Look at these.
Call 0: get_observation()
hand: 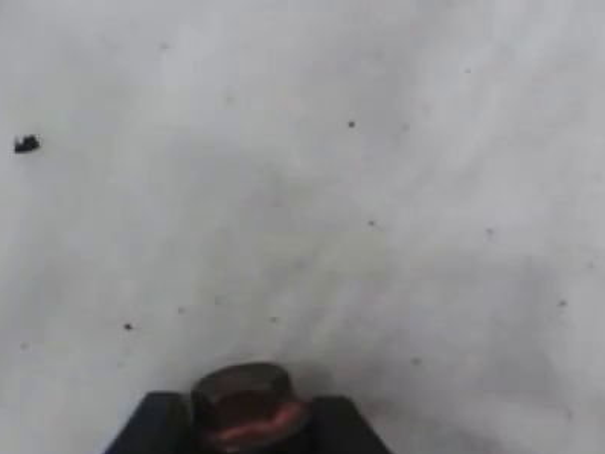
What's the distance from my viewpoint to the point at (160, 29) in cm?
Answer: The z-distance from the camera to the point at (160, 29) is 12.4cm.
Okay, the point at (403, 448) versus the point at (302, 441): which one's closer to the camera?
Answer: In the comparison between the point at (403, 448) and the point at (302, 441), the closer to the camera is the point at (302, 441).
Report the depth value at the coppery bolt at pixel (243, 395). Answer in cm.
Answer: The depth of the coppery bolt at pixel (243, 395) is 10.6cm.
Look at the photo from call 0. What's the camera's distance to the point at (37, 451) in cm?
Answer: From where the picture was taken, the point at (37, 451) is about 12.3cm away.
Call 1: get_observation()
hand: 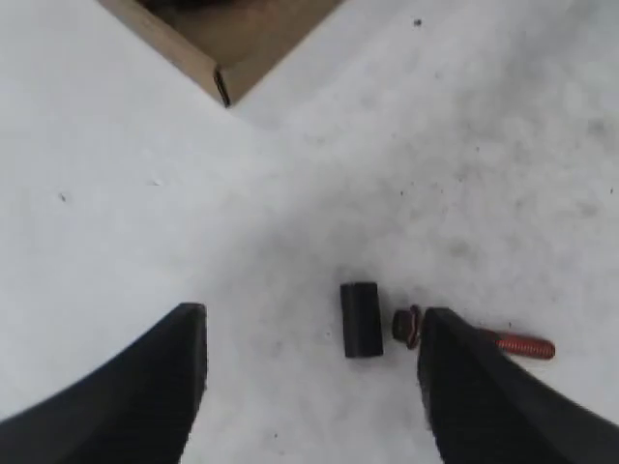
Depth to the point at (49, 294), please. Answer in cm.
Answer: The estimated depth of the point at (49, 294) from the camera is 23.5cm.
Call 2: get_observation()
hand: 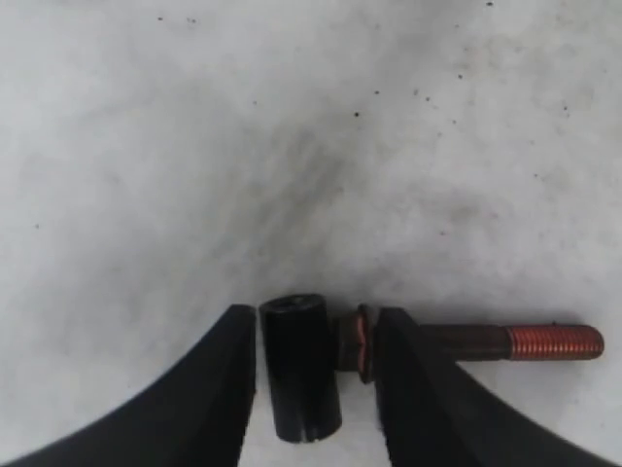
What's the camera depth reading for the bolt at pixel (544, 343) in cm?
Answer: Measured from the camera, the bolt at pixel (544, 343) is 13.4cm away.
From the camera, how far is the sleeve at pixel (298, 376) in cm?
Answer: The sleeve at pixel (298, 376) is at a depth of 11.8cm.
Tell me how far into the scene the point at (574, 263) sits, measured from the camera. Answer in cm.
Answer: In camera coordinates, the point at (574, 263) has a depth of 14.1cm.
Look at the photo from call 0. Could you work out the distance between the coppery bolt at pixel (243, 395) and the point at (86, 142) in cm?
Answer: The distance separating the coppery bolt at pixel (243, 395) and the point at (86, 142) is roughly 5.0cm.
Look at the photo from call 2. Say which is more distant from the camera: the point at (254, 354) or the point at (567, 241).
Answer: Of the point at (254, 354) and the point at (567, 241), the one farther from the camera is the point at (567, 241).
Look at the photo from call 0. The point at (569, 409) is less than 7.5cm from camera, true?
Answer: no
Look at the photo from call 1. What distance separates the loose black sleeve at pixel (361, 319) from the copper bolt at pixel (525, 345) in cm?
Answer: The direct distance between the loose black sleeve at pixel (361, 319) and the copper bolt at pixel (525, 345) works out to 8.0cm.
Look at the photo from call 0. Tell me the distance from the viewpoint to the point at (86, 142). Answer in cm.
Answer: Looking through the camera, the point at (86, 142) is about 12.3cm away.
